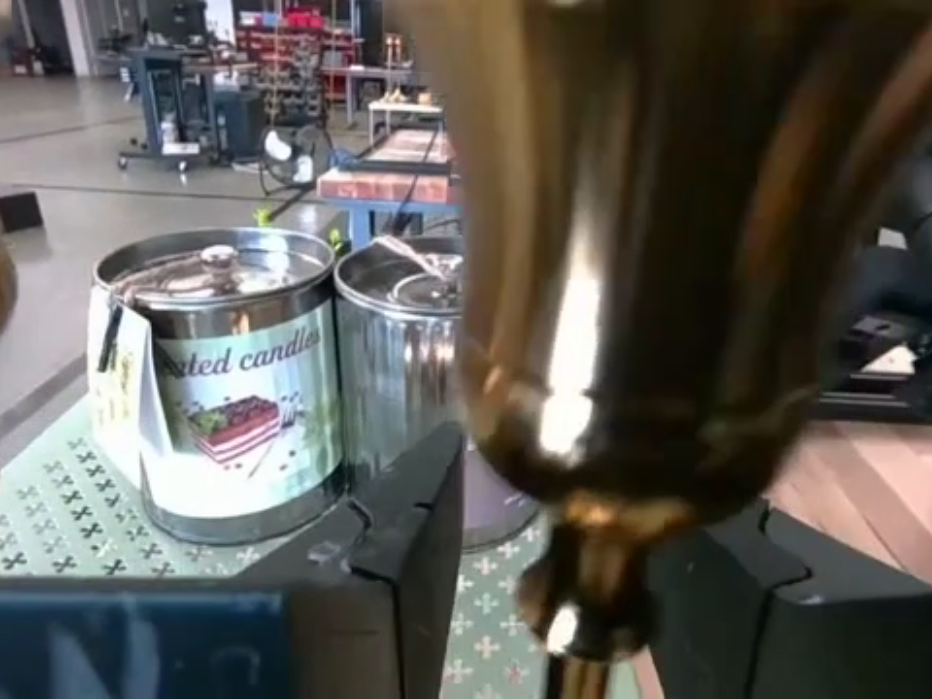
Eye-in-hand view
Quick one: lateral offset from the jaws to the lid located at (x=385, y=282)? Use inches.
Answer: Left by 1.7in
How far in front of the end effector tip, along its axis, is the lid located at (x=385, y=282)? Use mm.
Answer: 106mm
